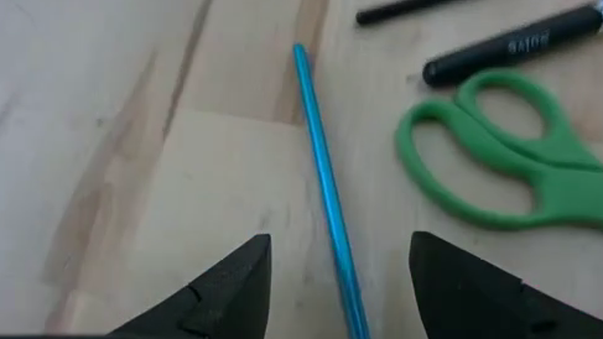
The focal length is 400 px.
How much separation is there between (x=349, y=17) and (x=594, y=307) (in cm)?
12.5

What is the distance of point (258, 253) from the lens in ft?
0.30

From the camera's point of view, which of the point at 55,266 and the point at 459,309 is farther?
the point at 55,266

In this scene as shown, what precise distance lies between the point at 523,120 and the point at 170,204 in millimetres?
120

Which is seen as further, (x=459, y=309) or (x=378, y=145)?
(x=378, y=145)

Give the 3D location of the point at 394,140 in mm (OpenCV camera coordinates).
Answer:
(31, -10, 134)

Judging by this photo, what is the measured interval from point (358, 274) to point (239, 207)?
41 mm

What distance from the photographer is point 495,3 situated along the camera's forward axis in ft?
0.52

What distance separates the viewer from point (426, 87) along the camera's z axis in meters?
0.14

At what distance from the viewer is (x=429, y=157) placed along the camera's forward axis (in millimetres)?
132

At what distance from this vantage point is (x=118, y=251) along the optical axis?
0.12 metres

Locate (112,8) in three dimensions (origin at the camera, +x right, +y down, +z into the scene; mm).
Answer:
(-72, -61, 153)

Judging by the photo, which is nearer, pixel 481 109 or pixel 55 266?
pixel 55 266

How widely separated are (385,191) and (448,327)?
5.2 cm

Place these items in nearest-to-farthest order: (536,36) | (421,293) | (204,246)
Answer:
(421,293)
(204,246)
(536,36)

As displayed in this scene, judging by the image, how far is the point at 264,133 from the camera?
0.13 metres

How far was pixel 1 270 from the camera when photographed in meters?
0.12

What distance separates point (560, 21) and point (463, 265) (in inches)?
4.43

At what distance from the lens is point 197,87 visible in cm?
14.0

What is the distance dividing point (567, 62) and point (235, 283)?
0.15 metres

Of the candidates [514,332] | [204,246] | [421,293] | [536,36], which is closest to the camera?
[514,332]

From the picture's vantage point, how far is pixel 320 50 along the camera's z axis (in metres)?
0.15

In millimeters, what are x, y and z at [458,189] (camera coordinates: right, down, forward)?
(50, 7, 128)
